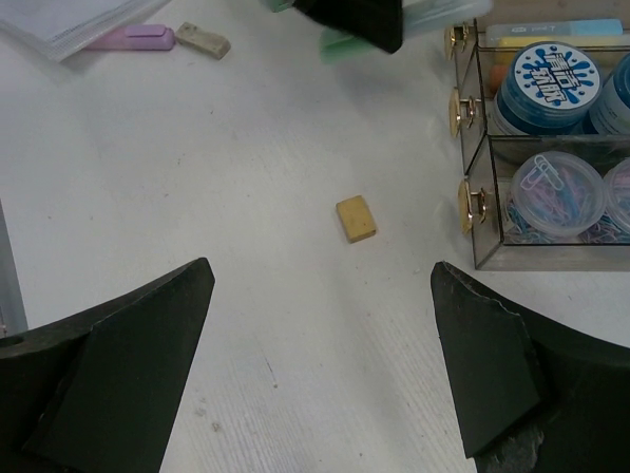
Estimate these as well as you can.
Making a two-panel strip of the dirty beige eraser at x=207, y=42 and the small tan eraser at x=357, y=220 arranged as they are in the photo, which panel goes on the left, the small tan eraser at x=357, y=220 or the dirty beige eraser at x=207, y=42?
the dirty beige eraser

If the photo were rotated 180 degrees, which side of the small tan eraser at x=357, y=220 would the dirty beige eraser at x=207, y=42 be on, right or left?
right

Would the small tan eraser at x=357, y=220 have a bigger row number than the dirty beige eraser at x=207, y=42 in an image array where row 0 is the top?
yes

